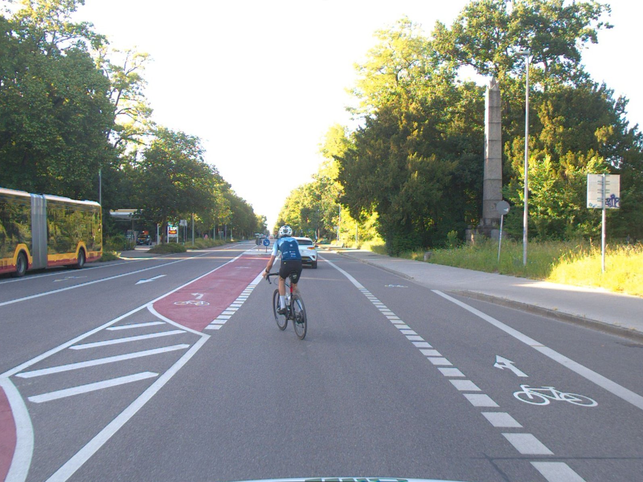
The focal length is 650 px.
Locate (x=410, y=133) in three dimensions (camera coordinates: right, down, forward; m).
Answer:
(6.54, -7.52, 47.52)

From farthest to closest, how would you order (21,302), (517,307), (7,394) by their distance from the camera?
(517,307)
(21,302)
(7,394)

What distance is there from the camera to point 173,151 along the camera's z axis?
60.8 m

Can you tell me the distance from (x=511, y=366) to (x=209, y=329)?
4.95 meters

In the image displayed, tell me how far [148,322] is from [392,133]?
3931 centimetres

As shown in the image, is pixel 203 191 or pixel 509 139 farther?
pixel 203 191

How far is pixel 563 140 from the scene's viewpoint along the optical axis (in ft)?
140

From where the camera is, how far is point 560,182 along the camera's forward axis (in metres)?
40.9

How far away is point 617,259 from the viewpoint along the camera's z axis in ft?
66.8

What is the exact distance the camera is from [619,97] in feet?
149

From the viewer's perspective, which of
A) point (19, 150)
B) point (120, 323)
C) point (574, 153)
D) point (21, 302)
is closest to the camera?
point (120, 323)

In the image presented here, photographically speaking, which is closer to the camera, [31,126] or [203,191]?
[31,126]

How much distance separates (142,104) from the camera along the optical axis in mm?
67565

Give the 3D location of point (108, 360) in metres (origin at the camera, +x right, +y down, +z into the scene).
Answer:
(-2.62, 1.40, 7.98)

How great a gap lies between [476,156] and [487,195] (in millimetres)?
3780

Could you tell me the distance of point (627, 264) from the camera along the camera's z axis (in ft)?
64.8

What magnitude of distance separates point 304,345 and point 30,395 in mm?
4034

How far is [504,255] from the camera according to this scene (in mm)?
29101

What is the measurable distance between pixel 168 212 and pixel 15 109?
23524 millimetres

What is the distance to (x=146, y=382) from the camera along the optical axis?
688 centimetres

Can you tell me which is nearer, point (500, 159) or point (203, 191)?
point (500, 159)

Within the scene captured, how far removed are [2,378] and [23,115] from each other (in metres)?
32.9

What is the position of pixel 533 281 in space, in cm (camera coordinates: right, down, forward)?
(734, 135, 2252)
